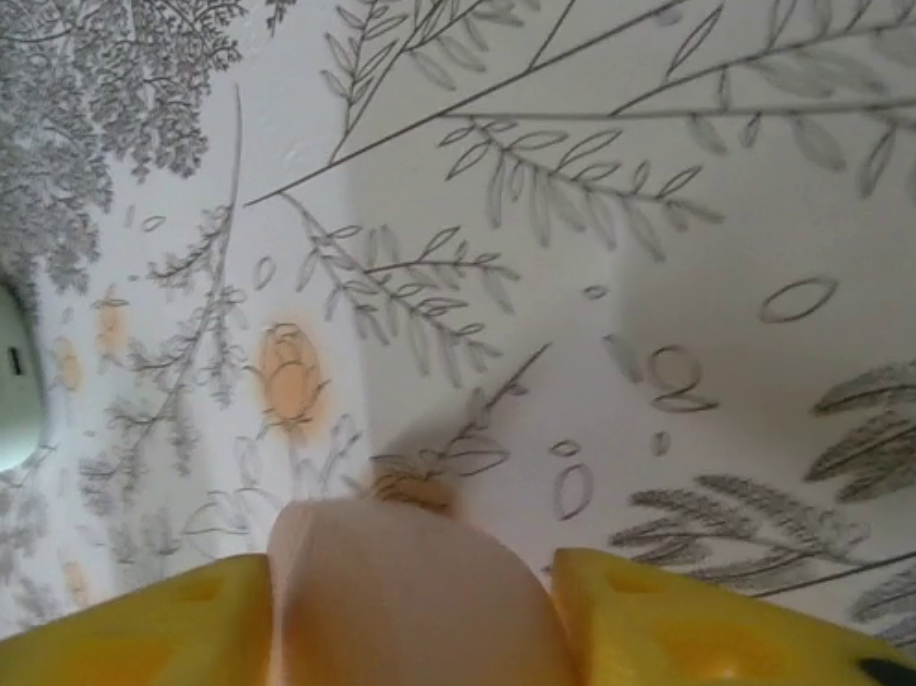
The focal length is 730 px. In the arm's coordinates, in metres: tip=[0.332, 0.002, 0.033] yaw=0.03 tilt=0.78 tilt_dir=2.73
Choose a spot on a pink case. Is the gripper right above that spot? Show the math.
Pink case: at (409, 659)
Going straight down, the gripper lands at: (414, 588)
Error right in the picture: about 0.012 m
Error up in the picture: about 0.003 m
Picture right, in the arm's axes = (cos(yaw), sin(yaw)) = (cos(0.03), sin(0.03)) = (1.000, 0.030)
Picture up, in the arm's axes = (-sin(yaw), cos(yaw)) = (-0.030, 1.000)
Move = error right * picture right + error up * picture up = 0.012 * (1.000, 0.030) + 0.003 * (-0.030, 1.000) = (0.012, 0.003) m
Target = tip + move = (0.332, 0.002) + (0.012, 0.003) = (0.344, 0.005) m
Length of the move = sqrt(0.012^2 + 0.003^2) = 0.012 m
Lined up (within 0.02 m)? 0.012 < 0.02, so yes
